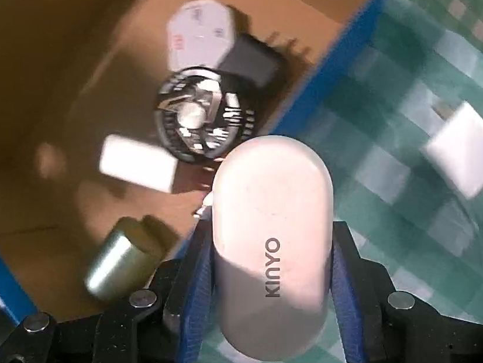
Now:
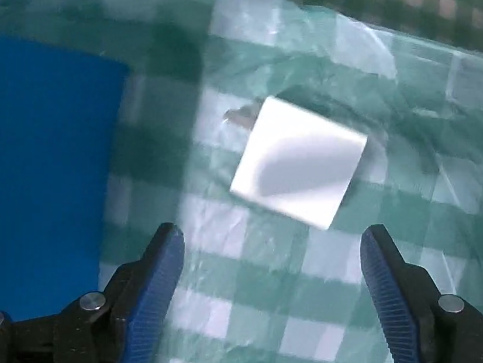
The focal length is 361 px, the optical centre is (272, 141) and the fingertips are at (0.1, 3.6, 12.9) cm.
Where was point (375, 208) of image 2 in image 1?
out of view
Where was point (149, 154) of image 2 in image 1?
[360, 106]
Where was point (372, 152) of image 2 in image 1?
out of view
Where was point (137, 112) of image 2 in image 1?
[365, 73]
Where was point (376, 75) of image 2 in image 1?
out of view
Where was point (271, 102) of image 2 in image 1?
[467, 106]
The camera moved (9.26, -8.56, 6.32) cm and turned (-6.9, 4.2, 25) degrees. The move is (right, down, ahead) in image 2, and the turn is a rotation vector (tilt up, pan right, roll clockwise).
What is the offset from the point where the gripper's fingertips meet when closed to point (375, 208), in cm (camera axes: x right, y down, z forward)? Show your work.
In image 1: out of view, so can't triangulate
Depth ≈ 18.7 cm
Right of the camera ≈ 5.6 cm
Down from the camera ≈ 3.6 cm
Offset = (right, down, depth) − fingertips = (5.6, 3.6, 18.7) − (0.1, 3.6, 12.9) = (5.5, 0.0, 5.8) cm
Is that point where the fingertips would close? no
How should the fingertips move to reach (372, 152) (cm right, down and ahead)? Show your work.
In image 1: out of view, so can't triangulate
Depth ≈ 18.5 cm
Right of the camera ≈ 5.3 cm
Down from the camera ≈ 0.6 cm
Offset = (right, down, depth) − fingertips = (5.3, 0.6, 18.5) − (0.1, 3.6, 12.9) = (5.2, -3.0, 5.6) cm
Is that point where the fingertips would close? no
